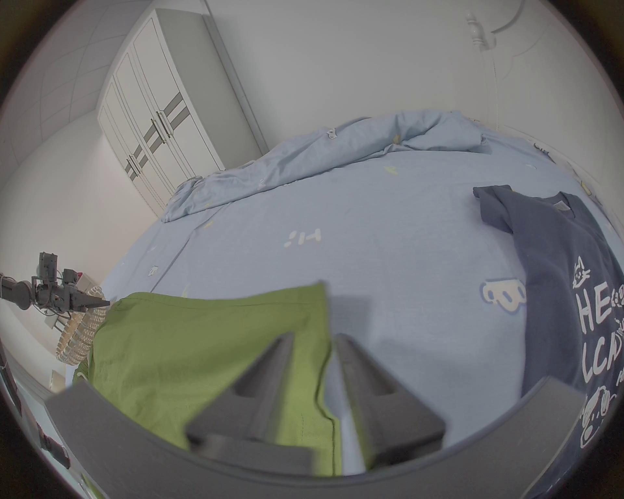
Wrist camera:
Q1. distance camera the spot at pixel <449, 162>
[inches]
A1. The depth is 10.2 inches.

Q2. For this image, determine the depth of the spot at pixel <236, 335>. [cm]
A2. 12.2 centimeters.

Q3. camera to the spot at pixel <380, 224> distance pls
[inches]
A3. Its depth is about 7.6 inches.

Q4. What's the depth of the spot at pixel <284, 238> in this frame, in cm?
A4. Depth: 23.5 centimeters.

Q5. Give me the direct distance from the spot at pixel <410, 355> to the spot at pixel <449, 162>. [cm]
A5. Looks like 37.0 centimeters.

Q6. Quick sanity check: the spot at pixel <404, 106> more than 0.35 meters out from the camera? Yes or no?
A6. Yes.

